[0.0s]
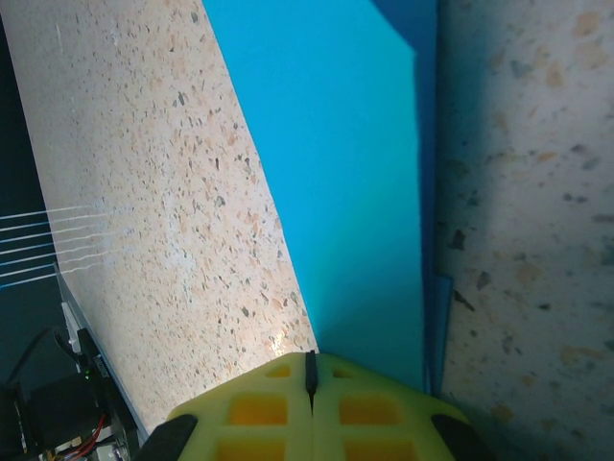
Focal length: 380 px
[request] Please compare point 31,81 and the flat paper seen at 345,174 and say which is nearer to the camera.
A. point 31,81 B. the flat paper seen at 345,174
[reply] B. the flat paper seen at 345,174
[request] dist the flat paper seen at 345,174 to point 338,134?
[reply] 0.7 centimeters.
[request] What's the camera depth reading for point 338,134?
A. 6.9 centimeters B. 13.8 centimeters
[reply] A. 6.9 centimeters
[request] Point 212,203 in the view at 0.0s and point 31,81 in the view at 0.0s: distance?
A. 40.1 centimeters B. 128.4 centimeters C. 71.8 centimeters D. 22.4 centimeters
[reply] A. 40.1 centimeters
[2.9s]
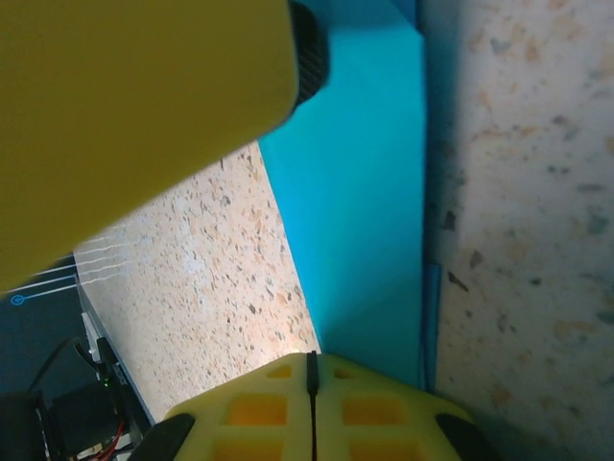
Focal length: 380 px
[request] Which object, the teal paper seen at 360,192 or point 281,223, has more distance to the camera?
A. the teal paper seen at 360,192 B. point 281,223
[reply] B. point 281,223
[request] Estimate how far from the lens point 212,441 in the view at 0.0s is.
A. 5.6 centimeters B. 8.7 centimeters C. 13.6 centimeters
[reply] A. 5.6 centimeters
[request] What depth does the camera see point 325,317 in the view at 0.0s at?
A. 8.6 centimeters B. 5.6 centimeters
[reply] A. 8.6 centimeters
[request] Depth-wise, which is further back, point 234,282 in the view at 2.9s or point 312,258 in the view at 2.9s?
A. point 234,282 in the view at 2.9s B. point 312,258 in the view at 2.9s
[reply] A. point 234,282 in the view at 2.9s
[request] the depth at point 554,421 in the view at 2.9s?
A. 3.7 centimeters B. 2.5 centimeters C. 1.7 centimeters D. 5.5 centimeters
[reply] D. 5.5 centimeters
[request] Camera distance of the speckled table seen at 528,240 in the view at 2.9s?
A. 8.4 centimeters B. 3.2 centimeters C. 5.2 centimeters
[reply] C. 5.2 centimeters
